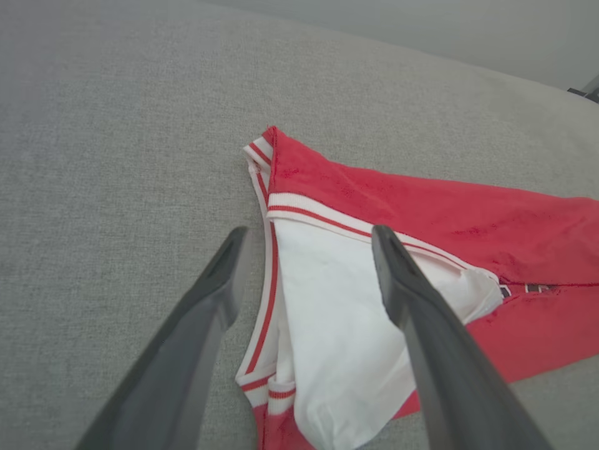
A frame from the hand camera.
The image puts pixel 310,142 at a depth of 24.0 cm.
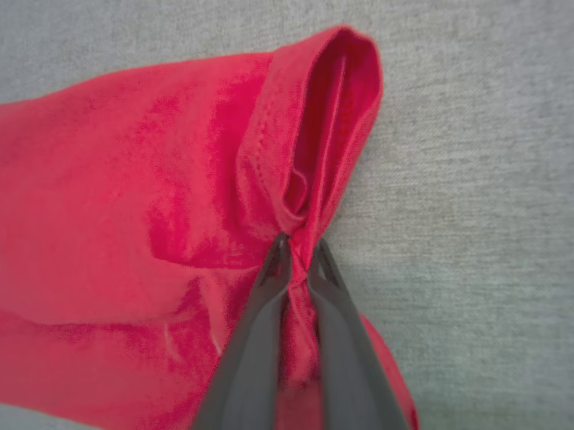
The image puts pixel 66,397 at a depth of 12.1 cm.
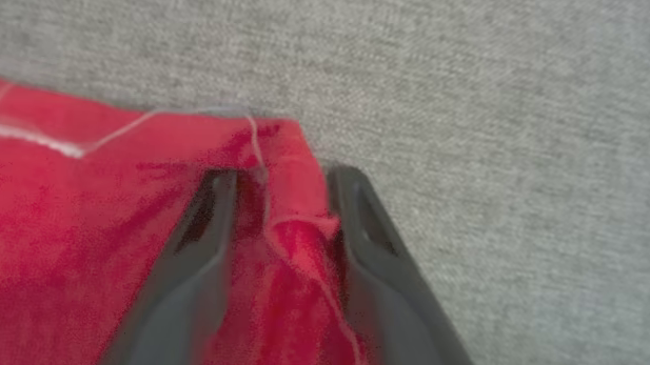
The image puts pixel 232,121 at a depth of 9.0 cm.
